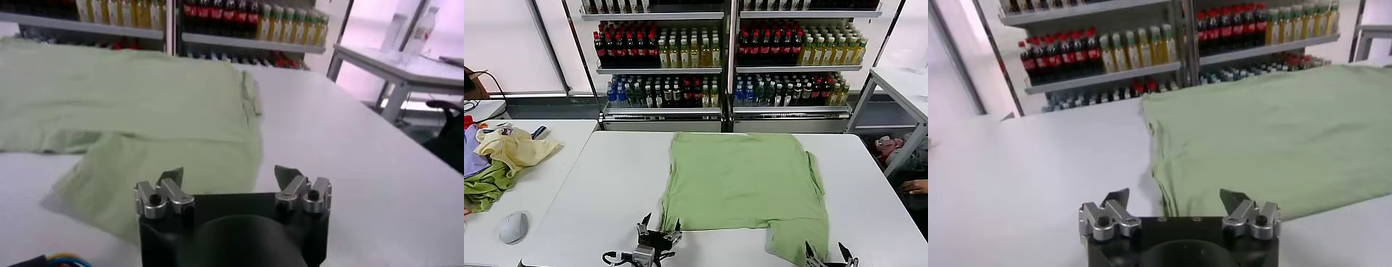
nearest pick (the shirt seen at column 1276, row 129, the spot at column 1124, row 181): spot at column 1124, row 181
closest between the spot at column 1028, row 145 and the spot at column 1136, row 25: spot at column 1028, row 145
the spot at column 1157, row 149 camera distance (inches): 15.0
